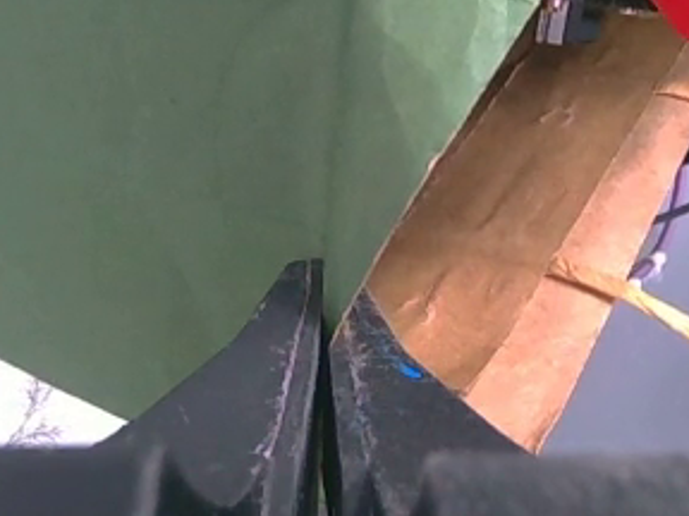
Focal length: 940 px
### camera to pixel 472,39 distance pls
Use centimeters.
From the viewpoint of this photo, pixel 472,39 is 10.5 centimeters away.

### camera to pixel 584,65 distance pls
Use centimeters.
From the viewpoint of this photo, pixel 584,65 is 24.9 centimeters away.

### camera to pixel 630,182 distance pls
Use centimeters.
From the viewpoint of this photo, pixel 630,182 is 22.4 centimeters away.

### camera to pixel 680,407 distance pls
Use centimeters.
From the viewpoint of this photo, pixel 680,407 is 60.6 centimeters away.

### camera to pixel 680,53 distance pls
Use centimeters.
From the viewpoint of this photo, pixel 680,53 is 24.0 centimeters away.

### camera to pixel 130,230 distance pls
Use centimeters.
From the viewpoint of this photo, pixel 130,230 is 15.7 centimeters away.

